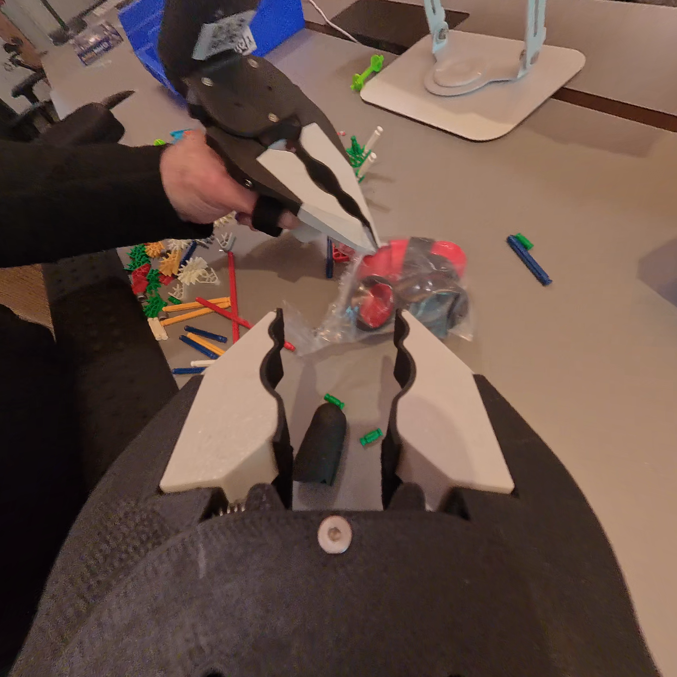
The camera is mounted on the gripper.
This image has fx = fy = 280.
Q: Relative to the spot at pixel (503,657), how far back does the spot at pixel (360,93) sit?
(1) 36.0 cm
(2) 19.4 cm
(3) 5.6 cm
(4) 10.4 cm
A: (1)
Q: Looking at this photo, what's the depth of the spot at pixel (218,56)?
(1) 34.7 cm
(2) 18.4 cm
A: (2)
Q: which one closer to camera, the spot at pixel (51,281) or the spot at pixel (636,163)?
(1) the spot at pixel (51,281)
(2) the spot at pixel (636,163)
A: (2)
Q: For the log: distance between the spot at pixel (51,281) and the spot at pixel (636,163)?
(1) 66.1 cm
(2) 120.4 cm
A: (1)
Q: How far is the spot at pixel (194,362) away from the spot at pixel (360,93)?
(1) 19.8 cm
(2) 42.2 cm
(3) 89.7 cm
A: (2)
